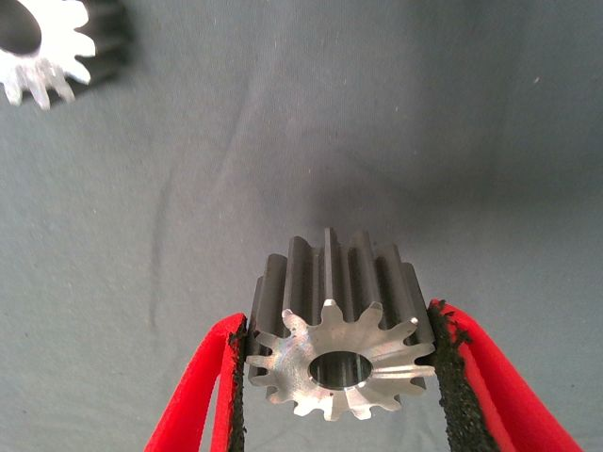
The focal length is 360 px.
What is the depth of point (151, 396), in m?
0.212
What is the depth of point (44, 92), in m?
0.103
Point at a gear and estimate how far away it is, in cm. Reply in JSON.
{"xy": [332, 360], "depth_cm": 9.6}
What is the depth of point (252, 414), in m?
0.225
